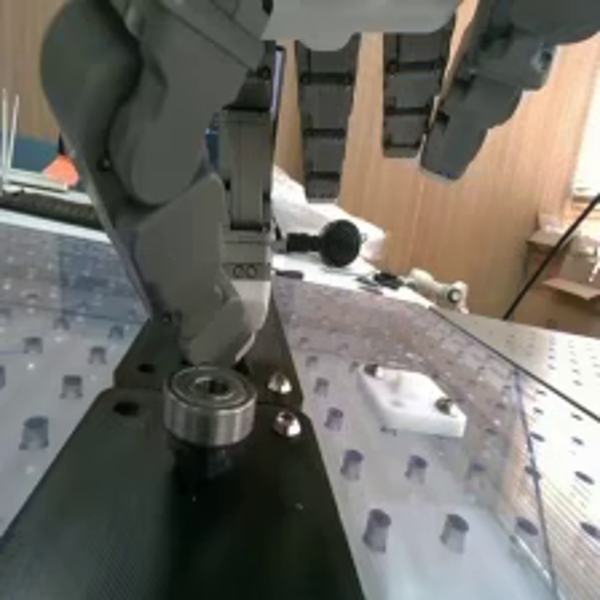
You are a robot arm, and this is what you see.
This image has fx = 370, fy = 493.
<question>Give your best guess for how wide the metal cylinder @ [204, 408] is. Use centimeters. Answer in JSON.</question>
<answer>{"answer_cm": 2.1}</answer>
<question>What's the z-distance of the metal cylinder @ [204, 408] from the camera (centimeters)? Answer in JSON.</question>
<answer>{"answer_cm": 8.7}</answer>
